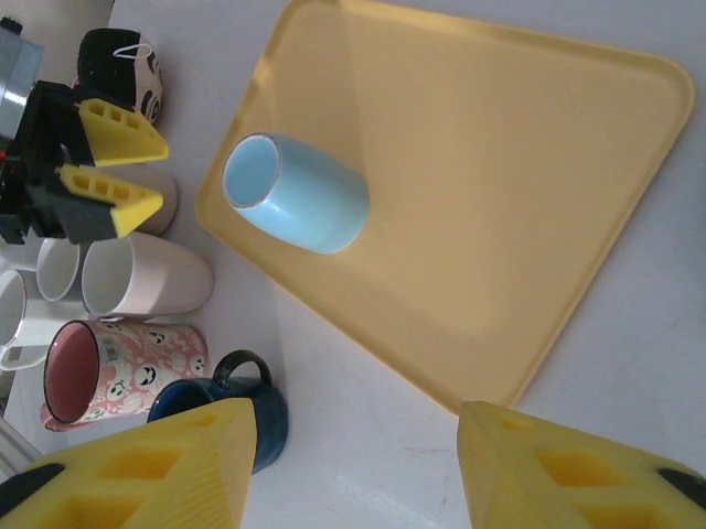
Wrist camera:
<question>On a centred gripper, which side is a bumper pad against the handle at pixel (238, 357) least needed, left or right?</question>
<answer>right</answer>
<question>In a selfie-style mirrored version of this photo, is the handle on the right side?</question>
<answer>yes</answer>
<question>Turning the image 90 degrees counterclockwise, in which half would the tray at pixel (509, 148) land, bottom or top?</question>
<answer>top</answer>
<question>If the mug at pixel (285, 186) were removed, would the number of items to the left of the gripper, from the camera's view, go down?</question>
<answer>yes</answer>
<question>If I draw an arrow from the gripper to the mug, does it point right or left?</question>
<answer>left</answer>
